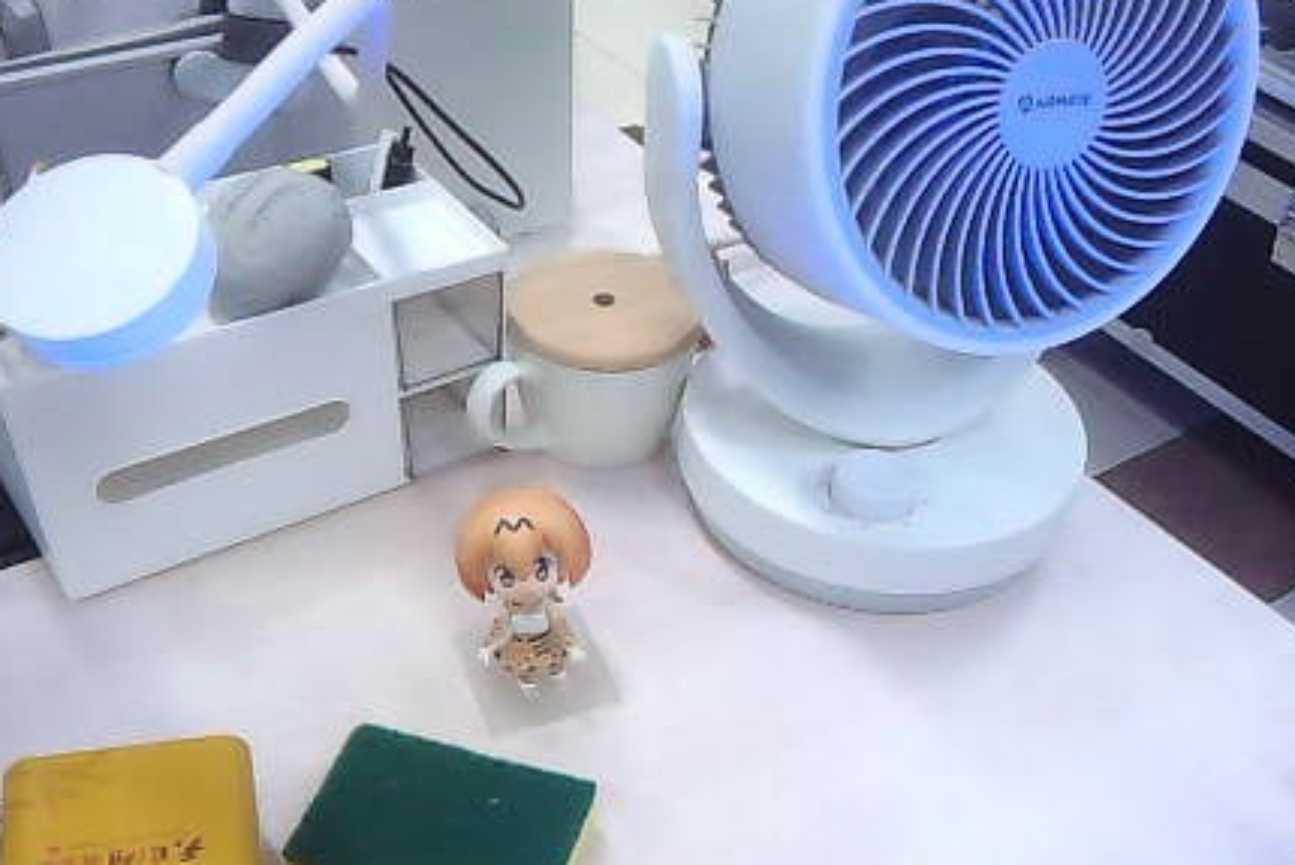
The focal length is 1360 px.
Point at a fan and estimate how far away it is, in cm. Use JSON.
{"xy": [971, 100], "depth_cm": 51.2}
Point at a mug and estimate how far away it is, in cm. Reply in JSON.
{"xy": [594, 417], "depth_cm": 69.9}
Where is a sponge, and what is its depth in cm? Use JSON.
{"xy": [441, 839], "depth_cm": 52.1}
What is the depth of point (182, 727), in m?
0.59
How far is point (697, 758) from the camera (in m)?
0.60
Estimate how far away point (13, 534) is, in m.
0.67
